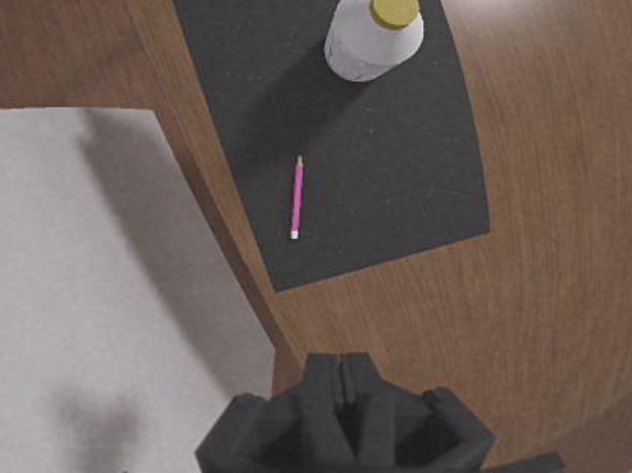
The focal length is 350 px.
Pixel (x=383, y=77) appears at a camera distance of 33.8 centimetres.
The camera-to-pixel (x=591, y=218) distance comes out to 39.6 centimetres.
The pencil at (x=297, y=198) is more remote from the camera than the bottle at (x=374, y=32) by 15.6 centimetres.
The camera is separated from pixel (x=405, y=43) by 22.0 centimetres.
